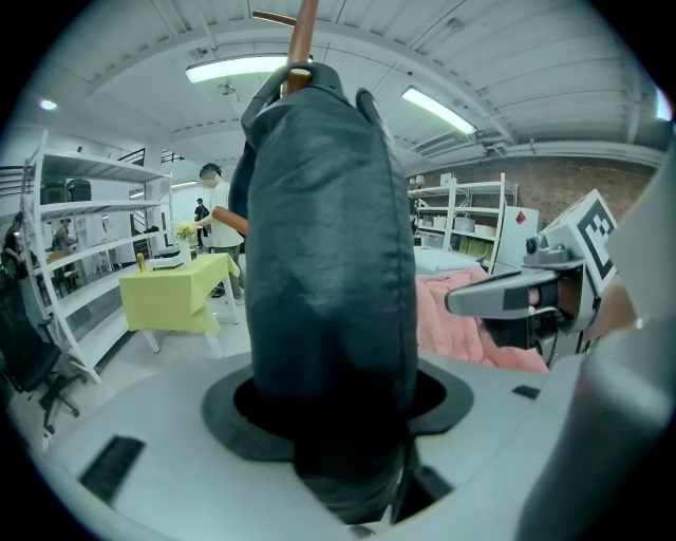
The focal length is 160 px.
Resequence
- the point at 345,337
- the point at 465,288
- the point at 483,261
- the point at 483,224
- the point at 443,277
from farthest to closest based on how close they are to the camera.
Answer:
the point at 483,224
the point at 483,261
the point at 443,277
the point at 465,288
the point at 345,337

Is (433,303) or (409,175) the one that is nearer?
(433,303)

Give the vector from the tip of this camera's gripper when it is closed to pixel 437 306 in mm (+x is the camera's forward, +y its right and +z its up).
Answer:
(480, 398, -102)

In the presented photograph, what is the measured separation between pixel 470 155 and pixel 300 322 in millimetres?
4284

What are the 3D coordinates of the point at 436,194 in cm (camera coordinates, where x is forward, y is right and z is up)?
(309.7, 220.4, 169.3)

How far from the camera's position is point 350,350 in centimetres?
5.7

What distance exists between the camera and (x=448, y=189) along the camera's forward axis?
8.508ft

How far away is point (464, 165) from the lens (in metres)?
2.58

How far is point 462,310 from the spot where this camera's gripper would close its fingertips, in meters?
0.11

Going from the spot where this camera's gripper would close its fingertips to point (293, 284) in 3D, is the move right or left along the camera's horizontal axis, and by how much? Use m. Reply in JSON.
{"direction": "left", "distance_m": 0.025}

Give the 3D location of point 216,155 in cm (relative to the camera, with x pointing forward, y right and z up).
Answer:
(291.1, -312.1, 287.8)

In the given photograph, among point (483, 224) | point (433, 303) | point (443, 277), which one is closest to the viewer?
point (433, 303)

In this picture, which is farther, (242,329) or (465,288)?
(242,329)

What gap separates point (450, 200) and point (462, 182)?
0.82 m

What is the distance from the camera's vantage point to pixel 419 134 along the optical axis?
237.0cm

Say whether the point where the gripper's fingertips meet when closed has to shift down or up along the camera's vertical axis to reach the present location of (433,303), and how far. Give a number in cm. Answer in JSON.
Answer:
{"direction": "down", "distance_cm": 8.1}

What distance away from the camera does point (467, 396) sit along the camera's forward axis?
0.154 ft

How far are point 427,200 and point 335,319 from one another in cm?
431.4

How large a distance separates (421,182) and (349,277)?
437.4cm

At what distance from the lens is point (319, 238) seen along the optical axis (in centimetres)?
5.6

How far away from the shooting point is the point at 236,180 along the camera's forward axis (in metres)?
0.17

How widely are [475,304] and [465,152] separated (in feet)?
13.24

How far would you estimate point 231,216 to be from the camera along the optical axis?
16.3 cm

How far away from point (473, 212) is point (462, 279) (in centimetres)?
282.3

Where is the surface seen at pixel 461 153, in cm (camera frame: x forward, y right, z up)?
(237.5, 250.7, 239.3)

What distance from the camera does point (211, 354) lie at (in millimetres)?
1028

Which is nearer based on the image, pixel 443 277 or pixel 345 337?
pixel 345 337
